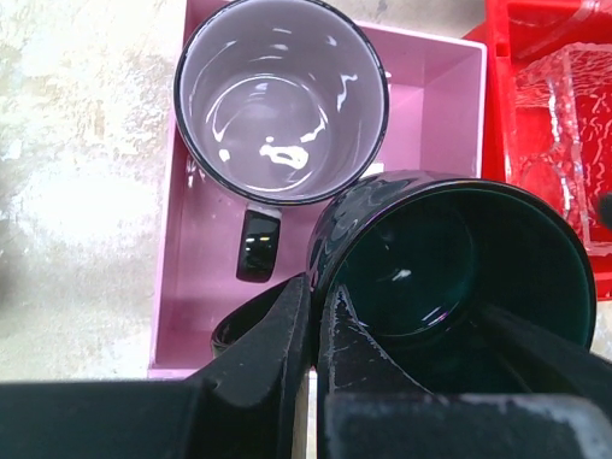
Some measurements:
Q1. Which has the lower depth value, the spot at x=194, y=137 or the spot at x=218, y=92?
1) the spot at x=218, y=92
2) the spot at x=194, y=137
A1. 2

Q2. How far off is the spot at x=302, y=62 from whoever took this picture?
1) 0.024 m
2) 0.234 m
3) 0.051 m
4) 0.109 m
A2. 2

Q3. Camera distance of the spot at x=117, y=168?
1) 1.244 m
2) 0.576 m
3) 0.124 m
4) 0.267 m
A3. 4

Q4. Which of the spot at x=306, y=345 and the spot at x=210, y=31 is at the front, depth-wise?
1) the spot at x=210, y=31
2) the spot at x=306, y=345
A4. 2

